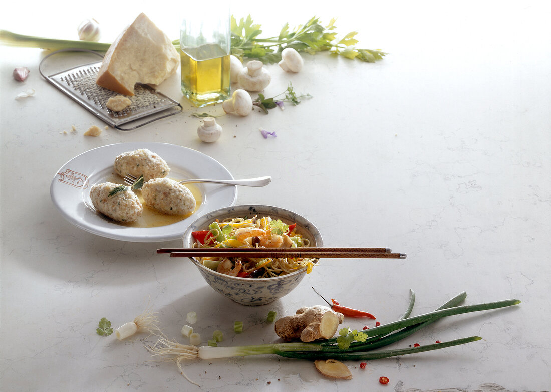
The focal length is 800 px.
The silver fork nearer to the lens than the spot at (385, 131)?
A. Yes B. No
A. Yes
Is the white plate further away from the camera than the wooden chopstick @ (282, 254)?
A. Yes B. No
A. Yes
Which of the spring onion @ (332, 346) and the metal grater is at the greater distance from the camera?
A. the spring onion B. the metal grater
B. the metal grater
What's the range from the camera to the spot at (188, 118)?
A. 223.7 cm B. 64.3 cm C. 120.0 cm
C. 120.0 cm
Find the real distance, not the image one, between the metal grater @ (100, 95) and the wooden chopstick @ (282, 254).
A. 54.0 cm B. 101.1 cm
A. 54.0 cm
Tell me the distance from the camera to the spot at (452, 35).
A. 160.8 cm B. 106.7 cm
A. 160.8 cm
